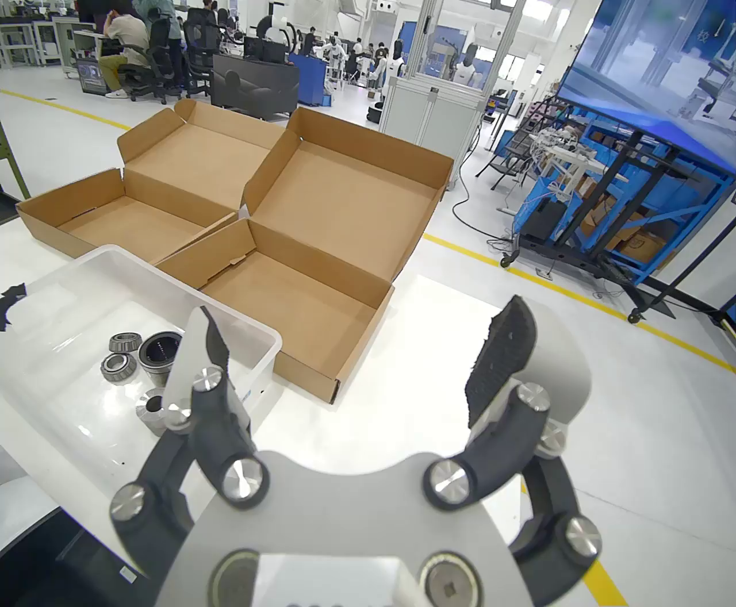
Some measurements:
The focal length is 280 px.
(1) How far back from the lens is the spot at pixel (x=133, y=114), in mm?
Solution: 2425mm or so.
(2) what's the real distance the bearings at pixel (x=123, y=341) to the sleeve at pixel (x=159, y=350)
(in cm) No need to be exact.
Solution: I'd say 7cm.
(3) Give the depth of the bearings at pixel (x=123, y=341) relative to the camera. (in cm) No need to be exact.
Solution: Looks like 34cm.
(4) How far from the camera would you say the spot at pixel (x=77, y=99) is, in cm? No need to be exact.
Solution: Estimated at 252cm.
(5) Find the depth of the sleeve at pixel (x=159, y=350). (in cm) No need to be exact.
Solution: 32cm.
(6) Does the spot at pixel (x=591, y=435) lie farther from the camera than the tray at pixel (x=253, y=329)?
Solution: yes
